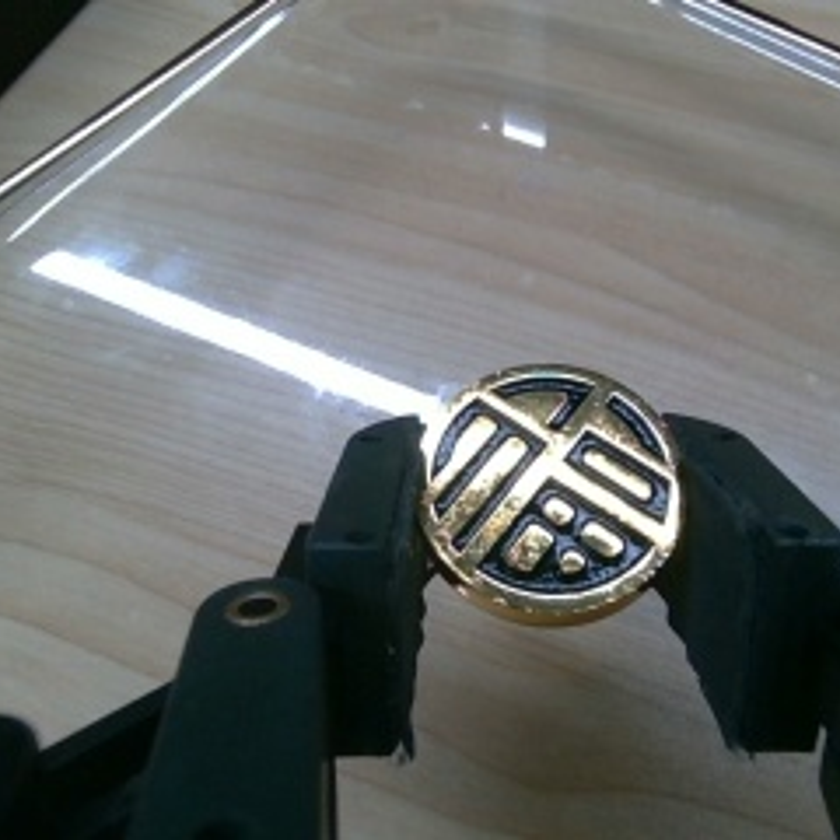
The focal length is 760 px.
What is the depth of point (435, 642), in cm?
13.6
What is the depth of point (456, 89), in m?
0.21
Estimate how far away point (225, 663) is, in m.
0.06
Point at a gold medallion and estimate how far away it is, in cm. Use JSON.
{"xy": [551, 502], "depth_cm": 8.9}
